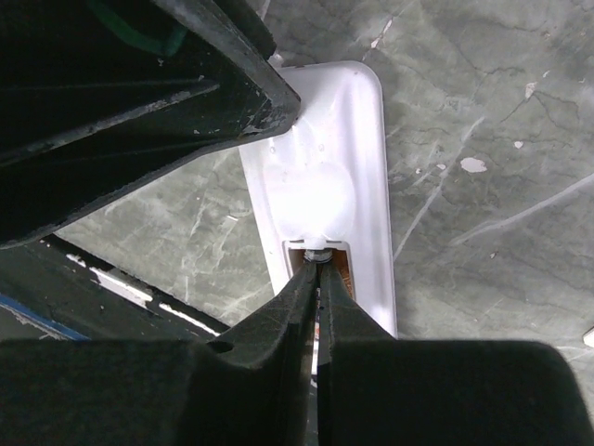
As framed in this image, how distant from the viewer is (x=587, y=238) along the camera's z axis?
0.434 ft

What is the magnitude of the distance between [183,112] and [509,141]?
10.0 centimetres

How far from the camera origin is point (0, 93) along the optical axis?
66mm

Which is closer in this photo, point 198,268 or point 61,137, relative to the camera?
point 61,137

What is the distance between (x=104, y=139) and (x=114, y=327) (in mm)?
180

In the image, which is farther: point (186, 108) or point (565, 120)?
point (565, 120)

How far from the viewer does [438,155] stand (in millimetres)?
134

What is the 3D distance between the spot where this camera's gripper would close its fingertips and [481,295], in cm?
6.8

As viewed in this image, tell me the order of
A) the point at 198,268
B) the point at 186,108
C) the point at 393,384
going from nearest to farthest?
the point at 393,384
the point at 186,108
the point at 198,268

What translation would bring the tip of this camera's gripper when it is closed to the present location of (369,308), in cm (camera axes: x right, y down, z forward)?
(2.0, 1.5, 0.4)

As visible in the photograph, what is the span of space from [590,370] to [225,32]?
0.625 ft

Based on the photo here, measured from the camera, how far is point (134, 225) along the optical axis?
0.631ft

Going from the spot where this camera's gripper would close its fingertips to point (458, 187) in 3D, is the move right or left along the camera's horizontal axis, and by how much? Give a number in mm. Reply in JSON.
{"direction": "right", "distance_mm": 49}

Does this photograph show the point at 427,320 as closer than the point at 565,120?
No

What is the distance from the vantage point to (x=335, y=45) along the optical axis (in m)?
0.126

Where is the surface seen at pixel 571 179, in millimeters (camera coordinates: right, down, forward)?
(91, -14, 124)

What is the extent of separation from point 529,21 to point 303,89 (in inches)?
2.63

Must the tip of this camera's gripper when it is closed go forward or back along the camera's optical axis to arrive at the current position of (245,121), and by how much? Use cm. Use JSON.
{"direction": "back", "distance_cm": 4.6}

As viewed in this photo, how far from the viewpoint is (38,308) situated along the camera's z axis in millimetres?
245

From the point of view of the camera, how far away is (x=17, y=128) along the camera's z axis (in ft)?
0.217

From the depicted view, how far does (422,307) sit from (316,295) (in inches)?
2.87

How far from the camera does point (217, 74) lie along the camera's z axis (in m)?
0.085

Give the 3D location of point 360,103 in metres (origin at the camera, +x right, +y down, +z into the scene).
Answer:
(0.018, -0.034, 0.114)

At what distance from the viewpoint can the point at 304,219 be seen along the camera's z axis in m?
0.137

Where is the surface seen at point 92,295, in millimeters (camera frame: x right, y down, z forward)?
(-110, 39, 228)

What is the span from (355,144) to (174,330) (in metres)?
0.156

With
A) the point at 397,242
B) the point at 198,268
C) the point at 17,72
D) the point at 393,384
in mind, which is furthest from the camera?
the point at 198,268
